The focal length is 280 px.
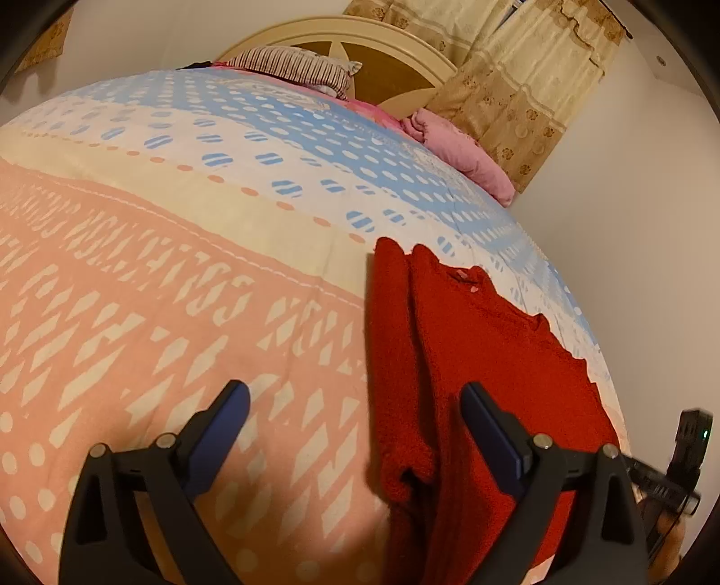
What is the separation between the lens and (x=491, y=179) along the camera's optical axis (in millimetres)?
1031

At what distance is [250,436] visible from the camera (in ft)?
0.32

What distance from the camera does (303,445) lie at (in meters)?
0.10

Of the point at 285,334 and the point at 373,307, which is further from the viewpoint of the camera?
the point at 373,307

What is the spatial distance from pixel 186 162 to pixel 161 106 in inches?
8.87

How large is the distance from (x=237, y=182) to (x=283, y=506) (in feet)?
0.73

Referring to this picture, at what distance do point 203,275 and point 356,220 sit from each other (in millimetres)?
151

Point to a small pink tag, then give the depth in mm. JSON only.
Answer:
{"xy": [474, 289], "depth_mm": 260}

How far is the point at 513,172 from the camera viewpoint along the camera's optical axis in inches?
54.54

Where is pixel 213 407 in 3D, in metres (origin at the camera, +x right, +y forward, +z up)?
(-0.048, 0.084, -0.034)

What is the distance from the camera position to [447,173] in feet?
2.59

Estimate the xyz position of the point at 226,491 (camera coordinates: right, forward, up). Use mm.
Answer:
(-46, 78, -67)

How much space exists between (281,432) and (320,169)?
0.896ft

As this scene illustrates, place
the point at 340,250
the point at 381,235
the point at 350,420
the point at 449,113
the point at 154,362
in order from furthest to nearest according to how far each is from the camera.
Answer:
the point at 449,113 > the point at 381,235 > the point at 340,250 > the point at 350,420 > the point at 154,362

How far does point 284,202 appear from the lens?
208 millimetres

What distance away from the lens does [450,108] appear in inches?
46.21

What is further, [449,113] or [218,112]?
[449,113]

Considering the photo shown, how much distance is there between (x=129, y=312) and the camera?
0.10 metres

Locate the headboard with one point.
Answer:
(382,63)
